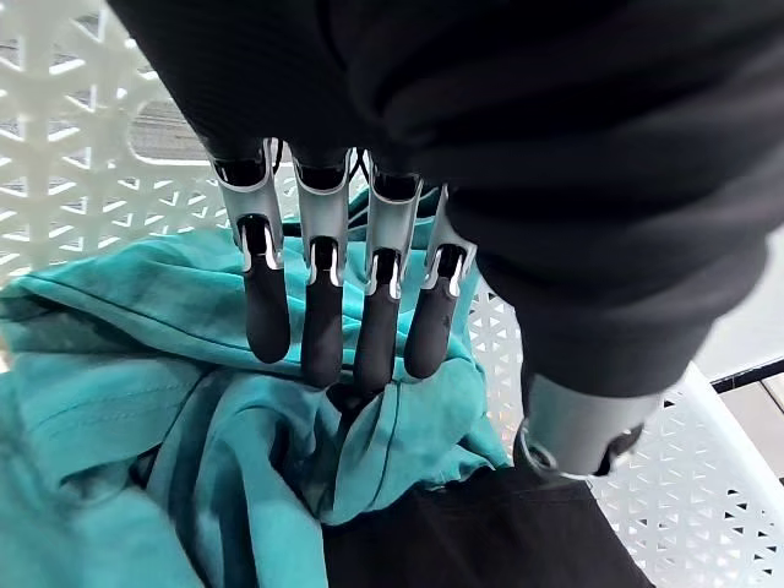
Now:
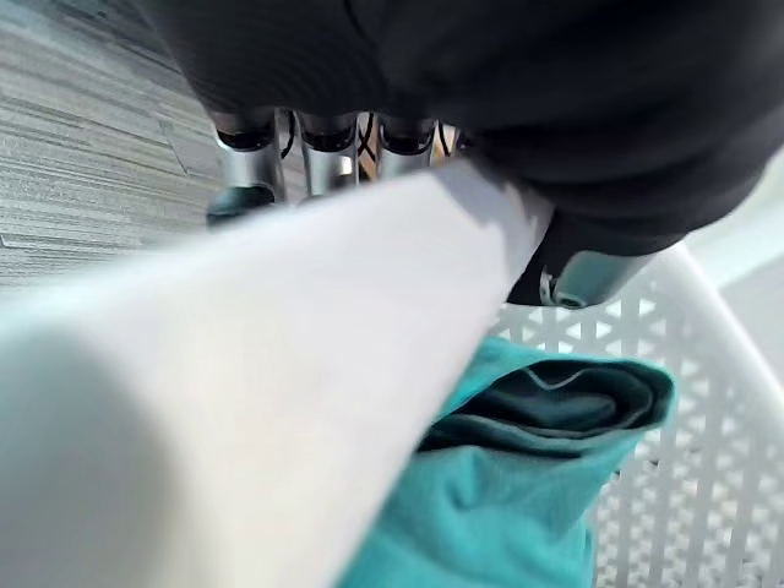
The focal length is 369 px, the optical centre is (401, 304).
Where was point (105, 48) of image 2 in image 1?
out of view
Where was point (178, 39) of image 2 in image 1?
on the gripper
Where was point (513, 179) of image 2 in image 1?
moved
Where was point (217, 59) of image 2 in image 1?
on the gripper
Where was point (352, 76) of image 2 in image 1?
on the gripper
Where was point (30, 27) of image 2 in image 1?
out of view
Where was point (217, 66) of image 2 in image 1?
on the gripper
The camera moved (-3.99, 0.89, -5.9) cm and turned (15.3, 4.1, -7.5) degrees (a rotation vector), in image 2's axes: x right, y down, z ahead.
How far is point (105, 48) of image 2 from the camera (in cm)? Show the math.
Match in image 1: out of view, so can't triangulate
Estimated depth ≈ 97.9 cm
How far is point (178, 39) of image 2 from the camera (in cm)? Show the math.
Match in image 1: it moves with the camera, so can't triangulate
Estimated depth ≈ 6.2 cm
